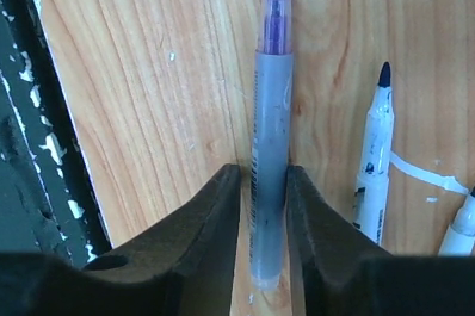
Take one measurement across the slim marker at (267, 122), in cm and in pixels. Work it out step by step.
Actual span: about 1.1 cm
Endpoints: (254, 122), (291, 124)
Span in the image = sqrt((291 - 254)^2 + (124 - 122)^2) = 37 px
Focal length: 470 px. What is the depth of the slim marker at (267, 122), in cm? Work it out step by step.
Depth = focal length * actual span / span in the image = 470 * 1.1 / 37 = 14.0 cm
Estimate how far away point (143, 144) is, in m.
0.151
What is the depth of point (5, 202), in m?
0.163
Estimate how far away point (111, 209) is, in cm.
16.1
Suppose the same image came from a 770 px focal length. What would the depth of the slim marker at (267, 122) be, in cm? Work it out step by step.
Depth = focal length * actual span / span in the image = 770 * 1.1 / 37 = 22.9 cm
